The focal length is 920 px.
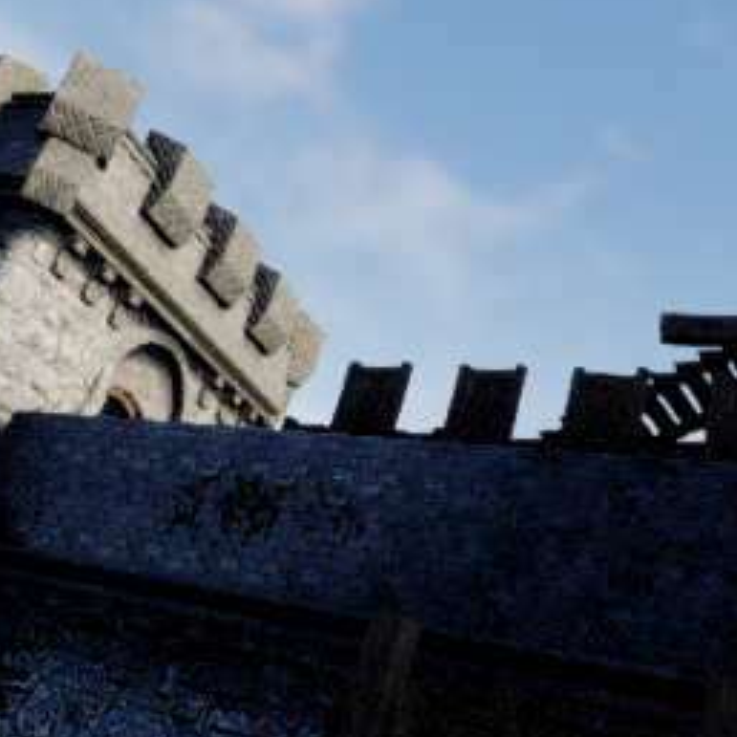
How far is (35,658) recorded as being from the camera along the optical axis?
1518 centimetres

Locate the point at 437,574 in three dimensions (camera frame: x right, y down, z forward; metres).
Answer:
(0.92, 2.64, 11.82)

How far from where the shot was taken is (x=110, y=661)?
1441 centimetres

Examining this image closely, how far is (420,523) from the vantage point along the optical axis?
12.3 metres

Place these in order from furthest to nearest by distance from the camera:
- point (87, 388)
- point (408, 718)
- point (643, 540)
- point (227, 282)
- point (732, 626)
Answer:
1. point (227, 282)
2. point (87, 388)
3. point (408, 718)
4. point (643, 540)
5. point (732, 626)

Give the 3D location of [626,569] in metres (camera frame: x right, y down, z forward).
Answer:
(3.06, 2.34, 10.66)

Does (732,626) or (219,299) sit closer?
(732,626)

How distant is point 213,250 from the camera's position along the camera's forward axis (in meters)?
21.9

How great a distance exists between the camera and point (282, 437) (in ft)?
46.7

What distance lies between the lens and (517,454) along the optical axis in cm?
1209

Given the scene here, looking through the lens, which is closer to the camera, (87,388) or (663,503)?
(663,503)

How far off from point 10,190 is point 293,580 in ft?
32.2

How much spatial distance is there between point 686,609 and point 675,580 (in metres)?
0.35

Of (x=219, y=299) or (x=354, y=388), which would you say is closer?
(x=354, y=388)

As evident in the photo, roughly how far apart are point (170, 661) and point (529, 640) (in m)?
5.77

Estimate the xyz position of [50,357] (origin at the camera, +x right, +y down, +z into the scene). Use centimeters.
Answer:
(-618, -25, 1847)

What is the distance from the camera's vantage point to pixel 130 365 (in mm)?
21314

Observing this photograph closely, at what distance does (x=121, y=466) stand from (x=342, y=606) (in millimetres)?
5257

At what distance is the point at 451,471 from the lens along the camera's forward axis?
1246 centimetres

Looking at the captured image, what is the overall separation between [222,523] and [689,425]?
294 inches

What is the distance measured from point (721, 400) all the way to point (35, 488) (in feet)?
37.6

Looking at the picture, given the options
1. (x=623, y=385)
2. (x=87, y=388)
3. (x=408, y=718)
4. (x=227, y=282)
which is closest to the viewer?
(x=408, y=718)

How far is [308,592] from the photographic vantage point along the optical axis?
12.7 meters
